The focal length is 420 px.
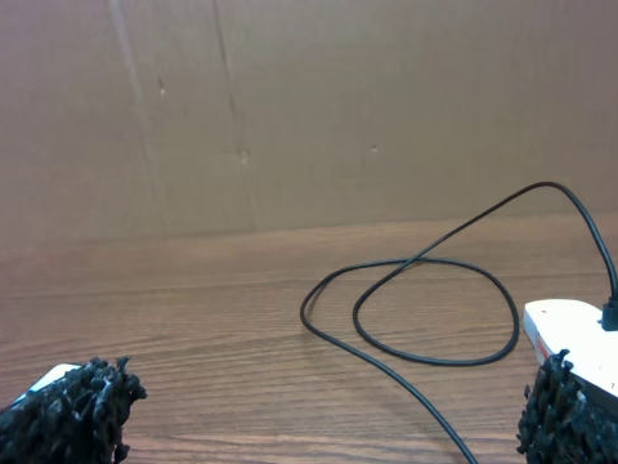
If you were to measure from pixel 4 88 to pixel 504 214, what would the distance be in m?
0.739

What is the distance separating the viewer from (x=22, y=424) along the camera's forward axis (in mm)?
66

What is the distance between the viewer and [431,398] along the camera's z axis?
0.312 metres

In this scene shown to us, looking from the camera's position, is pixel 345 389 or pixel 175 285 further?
pixel 175 285

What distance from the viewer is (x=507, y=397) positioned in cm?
30.1

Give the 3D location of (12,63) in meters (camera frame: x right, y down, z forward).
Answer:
(-0.414, -0.235, 0.600)

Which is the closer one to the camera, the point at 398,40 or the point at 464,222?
the point at 398,40

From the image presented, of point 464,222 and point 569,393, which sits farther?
point 464,222

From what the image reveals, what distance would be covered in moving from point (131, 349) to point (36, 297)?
226 millimetres

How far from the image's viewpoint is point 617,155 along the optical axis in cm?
53.0

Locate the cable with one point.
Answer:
(417, 259)

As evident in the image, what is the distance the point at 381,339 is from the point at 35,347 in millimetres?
366

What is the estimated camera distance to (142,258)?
0.622 m

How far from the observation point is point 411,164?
57.4 centimetres

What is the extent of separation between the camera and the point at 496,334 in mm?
362

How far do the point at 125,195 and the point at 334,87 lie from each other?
1.185 ft

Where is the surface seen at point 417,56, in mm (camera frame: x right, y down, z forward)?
(138, -222, 519)

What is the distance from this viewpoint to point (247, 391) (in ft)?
1.149

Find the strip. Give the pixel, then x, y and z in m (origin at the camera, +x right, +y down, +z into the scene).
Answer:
[599,348], at (0.192, 0.077, 0.264)
